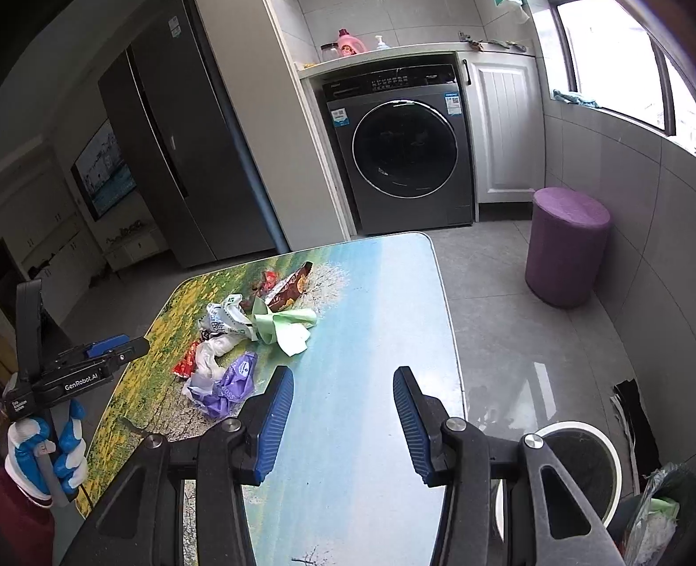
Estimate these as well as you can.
Is it the case that point (262, 309) lies farther from the camera than the stool at pixel (567, 248)?
[A] No [B] Yes
-> A
depth check: the floor tiles at pixel (516, 341) vs point (353, 333), which is farther
[A] point (353, 333) [B] the floor tiles at pixel (516, 341)
-> B
Who's farther from the camera here, point (271, 421) or point (301, 498)?
[A] point (301, 498) [B] point (271, 421)
-> A
camera to point (547, 281) distance pls
[A] 224.1 centimeters [B] 131.0 centimeters [C] 76.6 centimeters
-> C
